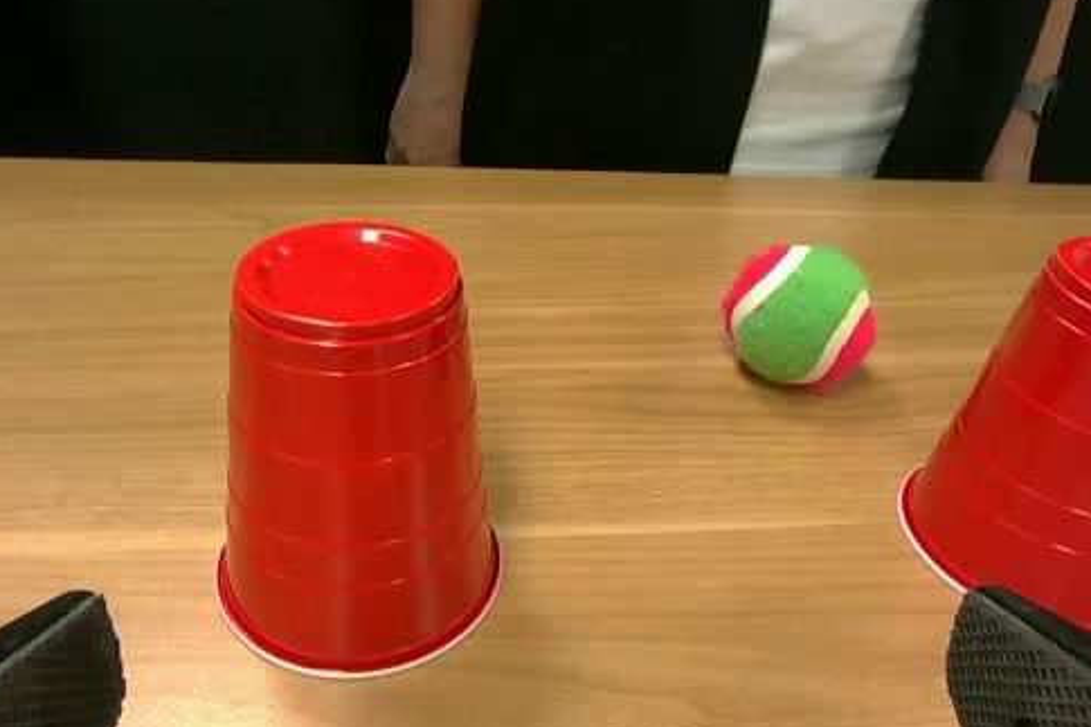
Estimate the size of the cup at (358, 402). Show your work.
Real size ≈ 13.5 cm
Edge pixels: (358, 223), (358, 676)
Apparent size = 676 − 223 = 453 px
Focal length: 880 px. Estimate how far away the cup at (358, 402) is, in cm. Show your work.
Distance from the camera = focal length × real size / apparent size = 880 × 13.5 / 453 = 26.2 cm
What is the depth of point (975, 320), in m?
0.479
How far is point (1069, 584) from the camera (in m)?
0.289
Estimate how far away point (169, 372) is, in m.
0.385
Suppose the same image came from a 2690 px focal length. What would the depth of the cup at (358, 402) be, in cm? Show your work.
Distance from the camera = focal length × real size / apparent size = 2690 × 13.5 / 453 = 80.2 cm
